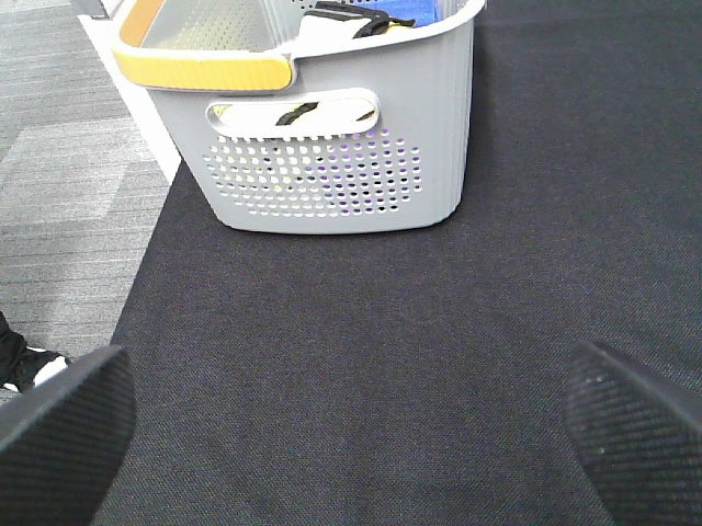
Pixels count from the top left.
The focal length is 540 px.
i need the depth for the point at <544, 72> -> It's 58.2 cm away.
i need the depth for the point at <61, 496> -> It's 9.1 cm away.
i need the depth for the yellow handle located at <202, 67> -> It's 34.2 cm away.
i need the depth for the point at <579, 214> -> It's 45.3 cm away.
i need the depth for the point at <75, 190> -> It's 162.5 cm away.
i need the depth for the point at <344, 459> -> It's 35.4 cm away.
